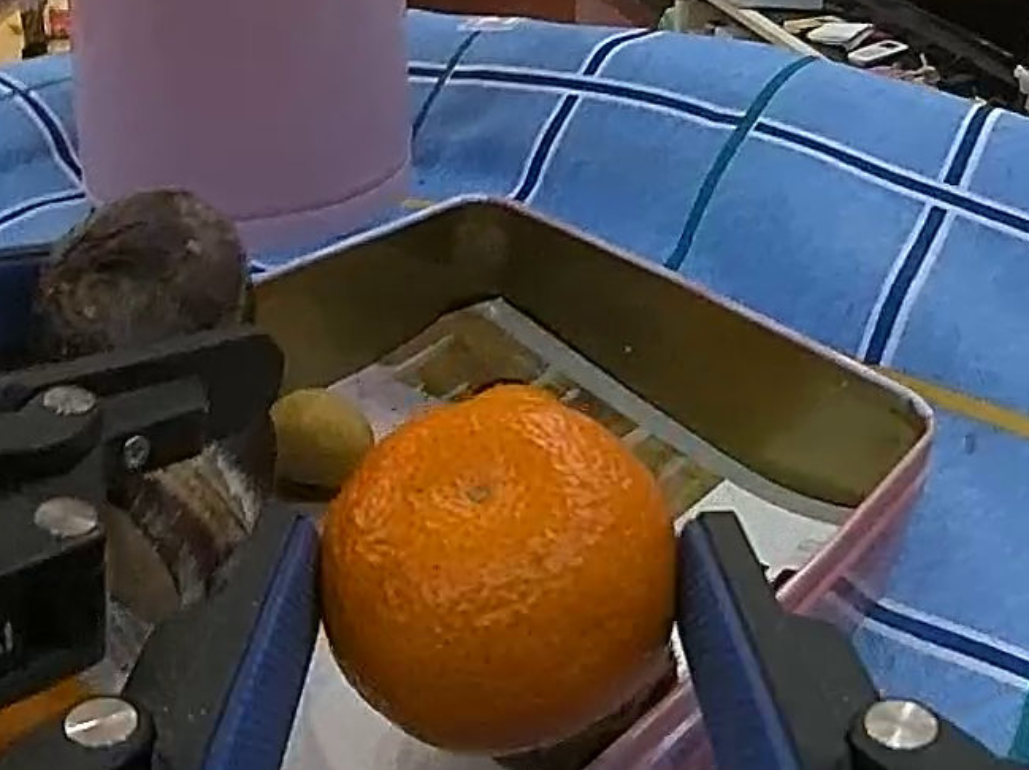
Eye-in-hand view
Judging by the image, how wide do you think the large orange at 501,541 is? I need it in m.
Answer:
It measures about 0.043 meters.
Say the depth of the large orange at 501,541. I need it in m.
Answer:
It's 0.107 meters away.
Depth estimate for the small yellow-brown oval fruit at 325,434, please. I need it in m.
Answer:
It's roughly 0.227 meters from the lens.
